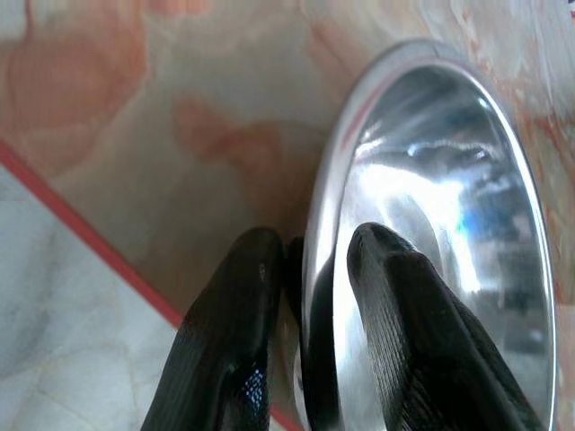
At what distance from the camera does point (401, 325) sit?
0.06m

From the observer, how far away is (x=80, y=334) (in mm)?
94

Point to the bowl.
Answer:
(431, 233)

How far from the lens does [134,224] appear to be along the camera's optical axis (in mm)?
96

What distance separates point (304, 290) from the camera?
3.11 inches

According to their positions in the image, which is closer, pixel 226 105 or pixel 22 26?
pixel 22 26

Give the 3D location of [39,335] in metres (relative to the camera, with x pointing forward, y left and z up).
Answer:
(0.088, 0.061, -0.029)

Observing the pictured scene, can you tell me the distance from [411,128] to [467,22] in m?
0.19

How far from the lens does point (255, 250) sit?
7.9 centimetres

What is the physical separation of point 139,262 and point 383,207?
104mm

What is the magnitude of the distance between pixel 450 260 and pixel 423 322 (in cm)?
13.3

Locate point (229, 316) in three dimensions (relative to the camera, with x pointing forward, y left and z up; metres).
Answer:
(0.063, 0.010, -0.018)

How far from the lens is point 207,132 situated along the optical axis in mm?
117

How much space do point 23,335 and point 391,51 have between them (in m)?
0.14

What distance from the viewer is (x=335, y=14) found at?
0.17 m

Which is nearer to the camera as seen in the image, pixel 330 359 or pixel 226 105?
pixel 330 359

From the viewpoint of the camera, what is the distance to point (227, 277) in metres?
0.07

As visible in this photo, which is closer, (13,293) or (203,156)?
(13,293)
